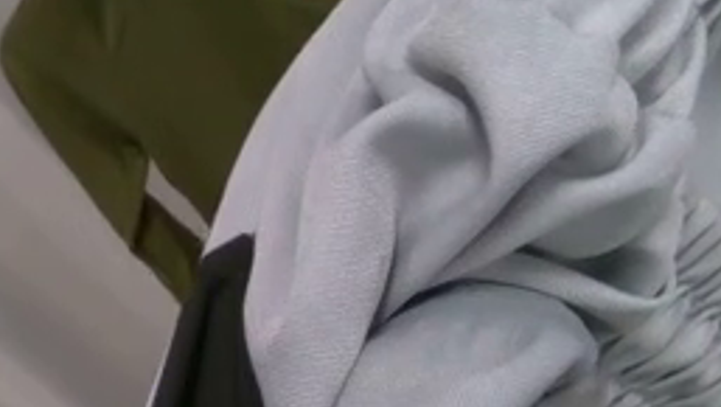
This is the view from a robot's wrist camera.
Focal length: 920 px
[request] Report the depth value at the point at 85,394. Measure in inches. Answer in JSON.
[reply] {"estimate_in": 51.5}
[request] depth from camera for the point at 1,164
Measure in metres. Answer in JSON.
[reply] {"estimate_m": 1.123}
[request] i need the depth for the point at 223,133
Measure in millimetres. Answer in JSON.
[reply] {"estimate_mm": 639}
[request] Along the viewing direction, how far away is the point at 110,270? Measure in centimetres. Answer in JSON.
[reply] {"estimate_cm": 127.5}
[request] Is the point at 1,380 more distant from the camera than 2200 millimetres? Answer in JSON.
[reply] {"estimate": false}
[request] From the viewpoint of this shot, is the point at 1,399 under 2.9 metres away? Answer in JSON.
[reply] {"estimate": true}
